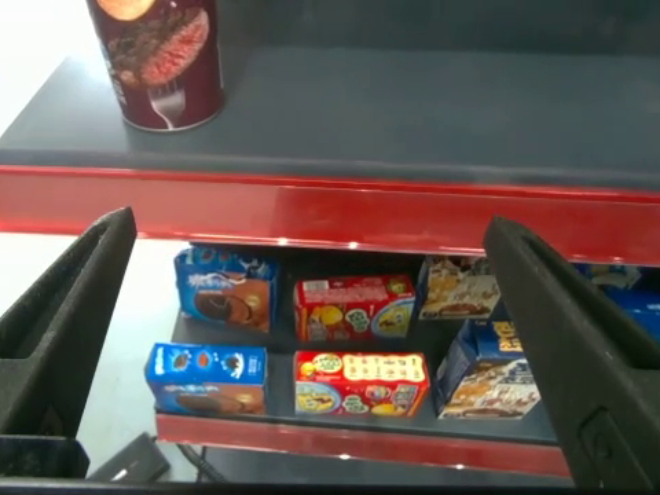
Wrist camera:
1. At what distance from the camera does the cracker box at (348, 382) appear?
19.5 inches
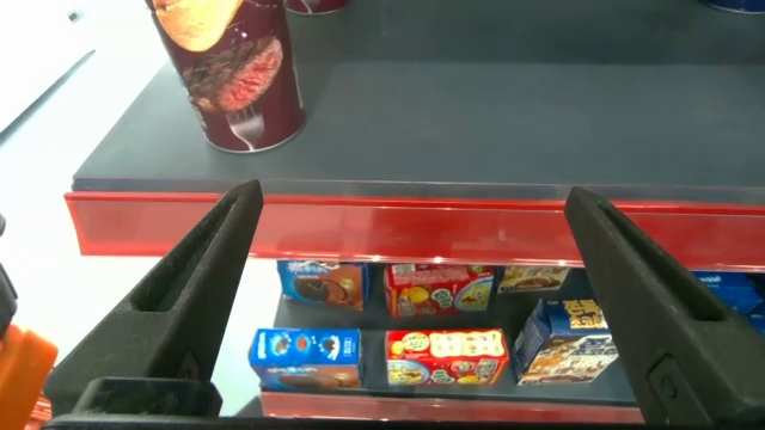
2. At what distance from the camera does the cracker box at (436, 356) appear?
18.6 inches
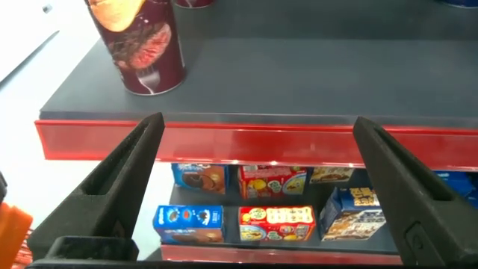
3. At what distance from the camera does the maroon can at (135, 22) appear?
7.2 inches
